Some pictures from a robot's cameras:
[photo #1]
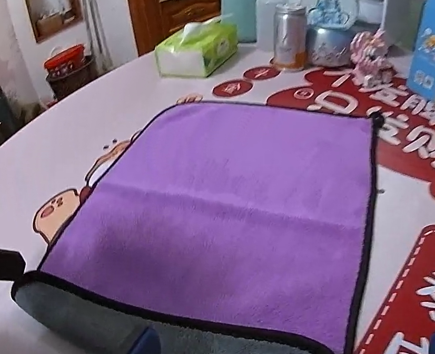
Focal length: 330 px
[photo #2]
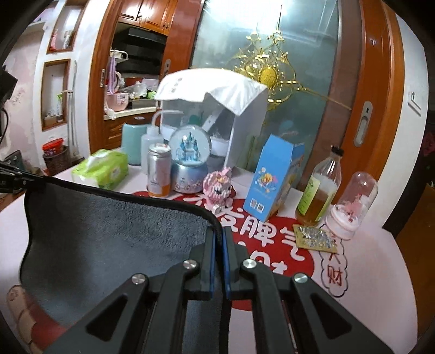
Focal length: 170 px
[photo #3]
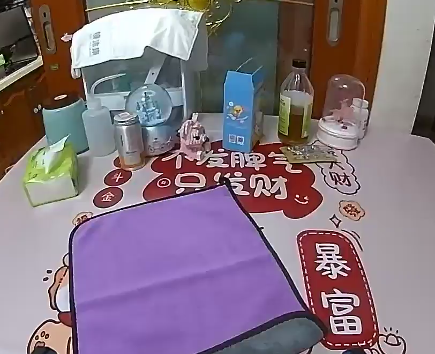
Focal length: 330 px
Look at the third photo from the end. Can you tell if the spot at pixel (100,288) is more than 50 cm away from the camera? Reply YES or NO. NO.
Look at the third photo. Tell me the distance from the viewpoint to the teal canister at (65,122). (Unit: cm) Approx. 67.6 cm.
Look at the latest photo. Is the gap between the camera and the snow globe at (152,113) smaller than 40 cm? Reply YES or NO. NO.
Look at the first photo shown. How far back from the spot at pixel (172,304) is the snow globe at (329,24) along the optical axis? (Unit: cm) Approx. 24.4 cm.
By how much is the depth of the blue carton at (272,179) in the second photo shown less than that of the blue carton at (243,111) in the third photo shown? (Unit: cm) 36.3 cm.
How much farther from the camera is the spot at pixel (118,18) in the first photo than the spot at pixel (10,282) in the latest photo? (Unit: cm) 101.5 cm.
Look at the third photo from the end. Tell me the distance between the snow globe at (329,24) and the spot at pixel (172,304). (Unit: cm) Approx. 47.7 cm.
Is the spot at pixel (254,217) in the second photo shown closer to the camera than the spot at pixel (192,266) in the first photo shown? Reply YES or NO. NO.
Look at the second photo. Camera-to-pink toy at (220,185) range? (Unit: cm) Approx. 32.9 cm.
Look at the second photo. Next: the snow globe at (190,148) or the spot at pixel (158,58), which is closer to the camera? The snow globe at (190,148).
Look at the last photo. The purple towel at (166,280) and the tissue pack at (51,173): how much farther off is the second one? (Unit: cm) Approx. 14.3 cm.
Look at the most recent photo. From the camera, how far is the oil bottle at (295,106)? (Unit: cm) Approx. 70.3 cm.
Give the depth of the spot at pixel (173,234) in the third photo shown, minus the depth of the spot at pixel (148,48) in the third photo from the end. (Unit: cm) -91.9 cm.
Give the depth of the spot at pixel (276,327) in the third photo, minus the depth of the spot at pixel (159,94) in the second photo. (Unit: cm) -6.6 cm.
